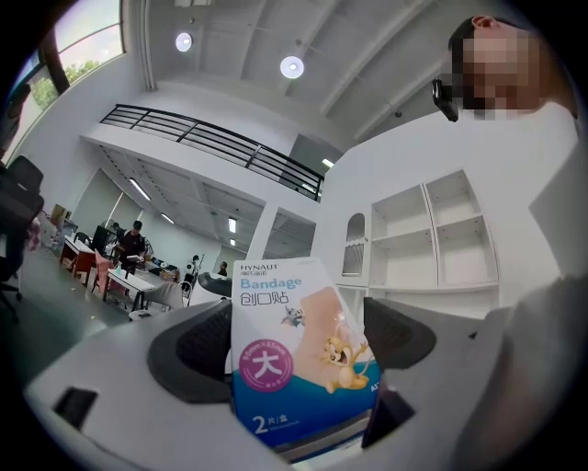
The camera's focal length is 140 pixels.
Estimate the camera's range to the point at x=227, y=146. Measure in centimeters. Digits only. 222
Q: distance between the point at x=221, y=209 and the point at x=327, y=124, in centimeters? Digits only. 398
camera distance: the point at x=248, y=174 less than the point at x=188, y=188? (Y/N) Y
